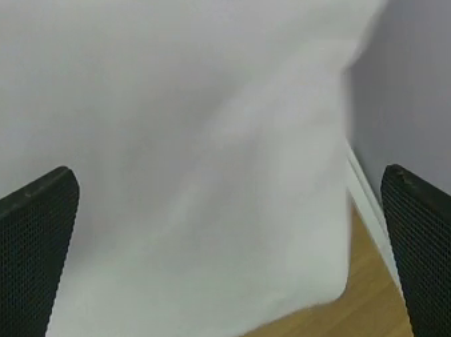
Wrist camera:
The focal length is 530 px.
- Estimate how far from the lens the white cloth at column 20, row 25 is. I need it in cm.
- 17.4 cm
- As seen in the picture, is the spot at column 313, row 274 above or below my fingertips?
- below
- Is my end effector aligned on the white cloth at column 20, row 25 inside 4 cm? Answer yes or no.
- no
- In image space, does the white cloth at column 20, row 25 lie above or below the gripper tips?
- above
